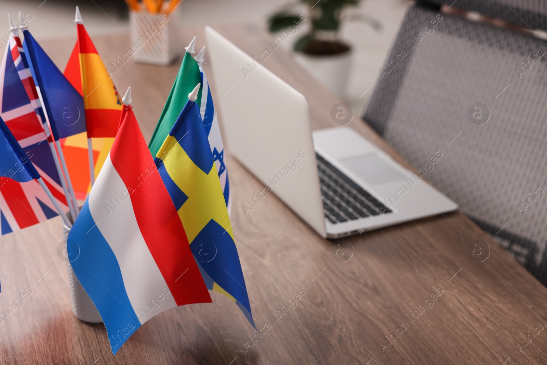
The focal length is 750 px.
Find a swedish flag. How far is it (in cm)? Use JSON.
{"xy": [202, 204], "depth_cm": 64.2}
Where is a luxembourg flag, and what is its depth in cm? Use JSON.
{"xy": [133, 241], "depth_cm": 63.1}
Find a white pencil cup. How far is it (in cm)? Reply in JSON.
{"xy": [78, 290], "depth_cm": 68.2}
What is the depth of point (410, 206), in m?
0.876
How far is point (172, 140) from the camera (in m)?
0.627
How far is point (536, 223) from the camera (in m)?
0.904
